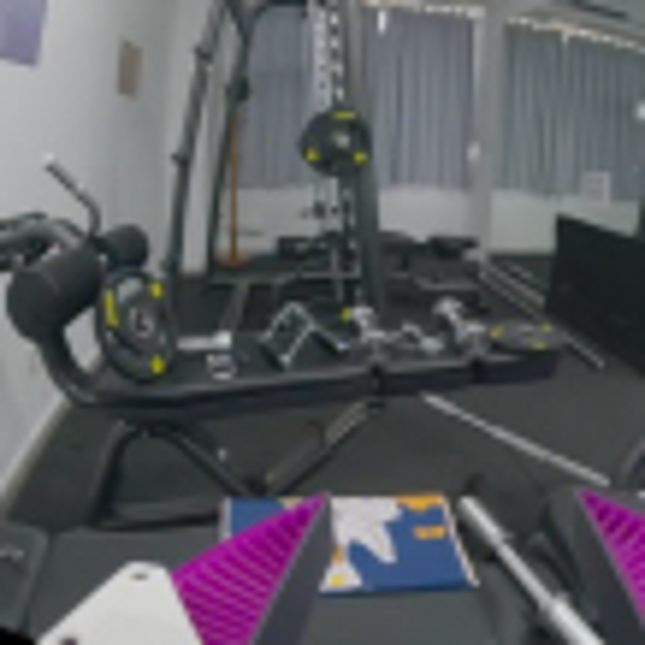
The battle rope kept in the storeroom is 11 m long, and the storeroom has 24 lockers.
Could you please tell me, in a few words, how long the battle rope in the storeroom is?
11 m long
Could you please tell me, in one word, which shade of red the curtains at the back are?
Grey
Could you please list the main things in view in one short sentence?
There is a padded bench, weight plates, metal handles, a tall rack, curtains and a patterned flat item.
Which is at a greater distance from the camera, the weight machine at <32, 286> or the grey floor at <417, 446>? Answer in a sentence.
Comparing how far the weight machine at <32, 286> and the grey floor at <417, 446> are from the camera, the farther is the grey floor.
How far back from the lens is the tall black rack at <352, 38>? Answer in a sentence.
The tall black rack at <352, 38> appears at a camera distance of 2.21 m.
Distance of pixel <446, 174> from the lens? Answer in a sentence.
Pixel <446, 174> appears at a camera distance of 5.08 m.
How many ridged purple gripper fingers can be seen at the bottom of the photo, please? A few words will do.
Two gripper fingers
